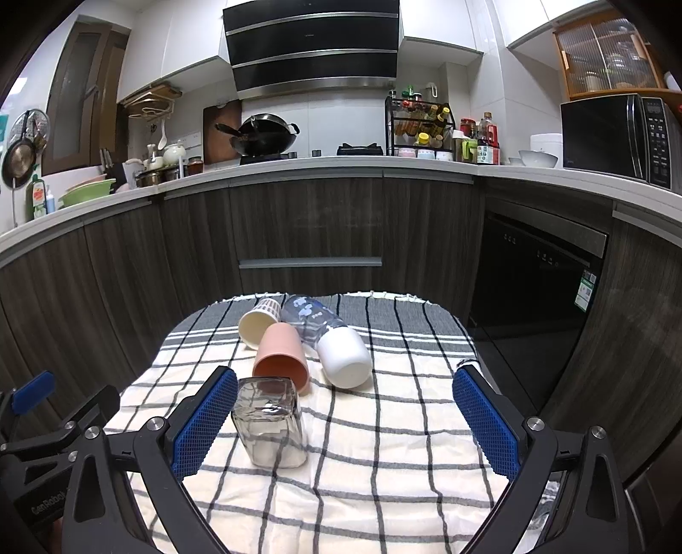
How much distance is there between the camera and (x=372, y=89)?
3.791 feet

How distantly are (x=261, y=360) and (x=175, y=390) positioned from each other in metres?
0.17

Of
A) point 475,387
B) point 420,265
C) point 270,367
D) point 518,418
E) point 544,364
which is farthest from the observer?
point 420,265

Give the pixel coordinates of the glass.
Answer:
(270, 426)

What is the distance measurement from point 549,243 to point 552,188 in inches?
5.73

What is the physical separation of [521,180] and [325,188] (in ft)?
2.21

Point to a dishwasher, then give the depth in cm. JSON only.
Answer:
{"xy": [537, 273], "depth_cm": 58.7}

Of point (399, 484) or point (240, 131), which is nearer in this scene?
point (399, 484)

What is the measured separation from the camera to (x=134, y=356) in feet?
2.58

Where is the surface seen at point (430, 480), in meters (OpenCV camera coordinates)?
(0.088, 0.194, 0.211)

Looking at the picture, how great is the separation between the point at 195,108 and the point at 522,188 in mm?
1811

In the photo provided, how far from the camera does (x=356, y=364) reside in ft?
1.07

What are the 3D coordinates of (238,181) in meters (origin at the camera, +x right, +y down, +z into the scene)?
(-0.411, -0.435, 0.896)

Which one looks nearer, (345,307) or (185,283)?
(345,307)

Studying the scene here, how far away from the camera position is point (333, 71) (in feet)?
3.36

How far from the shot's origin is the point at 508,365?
0.74m

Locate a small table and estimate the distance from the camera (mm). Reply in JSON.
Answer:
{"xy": [426, 307], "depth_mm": 551}

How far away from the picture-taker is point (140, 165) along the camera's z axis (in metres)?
1.14

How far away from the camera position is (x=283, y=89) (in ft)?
3.69

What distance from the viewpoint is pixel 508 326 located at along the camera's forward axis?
29.96 inches
